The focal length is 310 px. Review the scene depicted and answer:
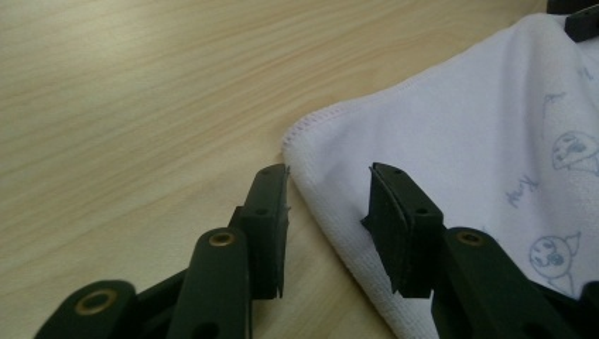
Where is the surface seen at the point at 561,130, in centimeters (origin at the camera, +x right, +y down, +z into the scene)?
(14.5, -2.2, 16.8)

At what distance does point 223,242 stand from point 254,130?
7.6 cm

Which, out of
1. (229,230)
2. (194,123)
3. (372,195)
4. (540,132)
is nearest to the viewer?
(229,230)

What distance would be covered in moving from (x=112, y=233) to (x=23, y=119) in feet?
0.184

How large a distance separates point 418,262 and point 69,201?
109 mm

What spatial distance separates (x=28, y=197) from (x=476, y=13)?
0.332m

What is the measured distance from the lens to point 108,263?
0.310ft

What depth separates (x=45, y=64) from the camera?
0.406 feet

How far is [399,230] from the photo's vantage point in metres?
0.077

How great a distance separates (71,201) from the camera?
0.330ft

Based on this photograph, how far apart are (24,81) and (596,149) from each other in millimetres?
262

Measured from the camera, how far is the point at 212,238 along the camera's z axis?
6.9cm

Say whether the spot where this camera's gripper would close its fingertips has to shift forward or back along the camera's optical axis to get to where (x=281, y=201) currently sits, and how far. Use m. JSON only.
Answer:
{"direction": "back", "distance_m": 0.030}

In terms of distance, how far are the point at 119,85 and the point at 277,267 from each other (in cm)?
10.7

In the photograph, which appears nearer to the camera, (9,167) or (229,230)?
(229,230)

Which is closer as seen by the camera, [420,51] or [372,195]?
[372,195]

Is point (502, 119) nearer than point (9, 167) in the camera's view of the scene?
No

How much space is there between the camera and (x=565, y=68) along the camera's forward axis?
194 millimetres

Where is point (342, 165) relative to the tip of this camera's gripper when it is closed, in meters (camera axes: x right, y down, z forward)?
(0.008, -0.009, 0.010)

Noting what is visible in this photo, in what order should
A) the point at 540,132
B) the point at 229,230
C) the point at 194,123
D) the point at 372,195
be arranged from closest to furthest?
the point at 229,230 < the point at 372,195 < the point at 194,123 < the point at 540,132

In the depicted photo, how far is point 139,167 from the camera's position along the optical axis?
11.3cm

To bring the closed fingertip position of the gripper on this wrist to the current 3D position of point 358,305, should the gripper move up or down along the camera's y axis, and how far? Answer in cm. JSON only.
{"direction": "down", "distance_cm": 3.5}

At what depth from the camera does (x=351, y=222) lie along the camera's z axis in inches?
4.06

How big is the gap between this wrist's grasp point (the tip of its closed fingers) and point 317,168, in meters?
0.008

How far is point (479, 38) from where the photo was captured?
245 millimetres

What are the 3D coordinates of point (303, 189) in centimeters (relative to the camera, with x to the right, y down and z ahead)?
(0.1, 0.7, 10.9)

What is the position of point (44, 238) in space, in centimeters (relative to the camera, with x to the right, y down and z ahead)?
(-7.8, 2.1, 9.3)
